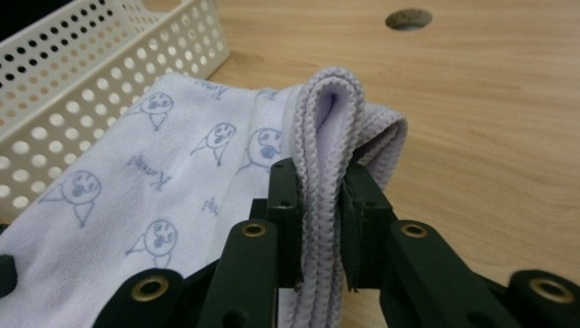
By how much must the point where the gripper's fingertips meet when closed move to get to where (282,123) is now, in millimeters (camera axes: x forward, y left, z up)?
(8, 12, 23)

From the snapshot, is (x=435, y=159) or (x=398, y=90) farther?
(x=398, y=90)

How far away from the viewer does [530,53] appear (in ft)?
0.830

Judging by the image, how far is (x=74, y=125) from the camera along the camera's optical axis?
234 millimetres

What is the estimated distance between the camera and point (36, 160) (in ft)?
0.723

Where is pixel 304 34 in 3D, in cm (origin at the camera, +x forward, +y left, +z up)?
(35.8, -1.8, 15.5)

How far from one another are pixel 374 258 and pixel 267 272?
0.032m

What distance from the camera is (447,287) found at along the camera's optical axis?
0.168 feet

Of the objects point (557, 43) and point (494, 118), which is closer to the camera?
point (494, 118)

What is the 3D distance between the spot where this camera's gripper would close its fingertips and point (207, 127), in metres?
0.070

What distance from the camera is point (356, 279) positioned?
0.077 metres

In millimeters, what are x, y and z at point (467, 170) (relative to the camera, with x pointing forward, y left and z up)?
(197, -119, -4)

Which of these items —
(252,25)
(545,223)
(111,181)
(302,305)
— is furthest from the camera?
(252,25)

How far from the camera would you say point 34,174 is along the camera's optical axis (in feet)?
0.731

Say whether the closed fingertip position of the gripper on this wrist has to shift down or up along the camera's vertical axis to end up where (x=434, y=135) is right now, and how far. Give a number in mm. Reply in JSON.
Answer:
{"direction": "up", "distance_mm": 27}

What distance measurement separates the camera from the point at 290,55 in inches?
13.19

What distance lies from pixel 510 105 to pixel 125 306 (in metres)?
0.269

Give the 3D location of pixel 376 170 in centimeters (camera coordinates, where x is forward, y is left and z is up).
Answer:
(12.8, -3.8, -0.3)

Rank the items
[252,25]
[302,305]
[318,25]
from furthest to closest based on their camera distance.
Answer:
[252,25] > [318,25] > [302,305]

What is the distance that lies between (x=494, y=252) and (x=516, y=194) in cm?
4.3

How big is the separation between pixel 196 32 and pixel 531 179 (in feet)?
1.020

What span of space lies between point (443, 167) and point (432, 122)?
0.044 meters

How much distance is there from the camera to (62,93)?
221 millimetres

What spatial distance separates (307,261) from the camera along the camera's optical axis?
0.089m

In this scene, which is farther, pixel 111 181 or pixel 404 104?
pixel 404 104

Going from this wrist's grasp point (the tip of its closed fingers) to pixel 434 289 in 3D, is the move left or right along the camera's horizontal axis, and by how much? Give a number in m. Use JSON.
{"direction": "right", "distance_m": 0.016}

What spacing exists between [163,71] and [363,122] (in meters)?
0.250
